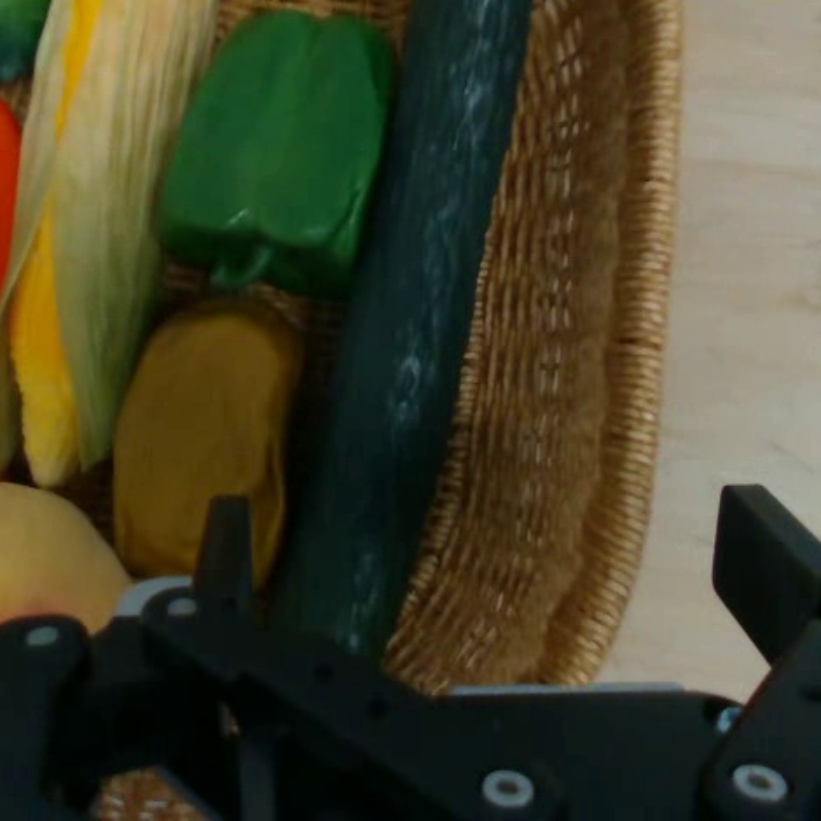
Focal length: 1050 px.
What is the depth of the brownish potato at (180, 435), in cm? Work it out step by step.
Actual size ~ 5.2 cm
Edges: (117, 428), (285, 448)
Size in the image = sqrt((285 - 117)**2 + (448 - 428)**2) = 169 px
Distance = focal length * actual size / size in the image = 1050 * 5.2 / 169 = 32.3 cm
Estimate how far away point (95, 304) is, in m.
0.328
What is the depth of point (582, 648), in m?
0.273
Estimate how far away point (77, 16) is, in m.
0.334
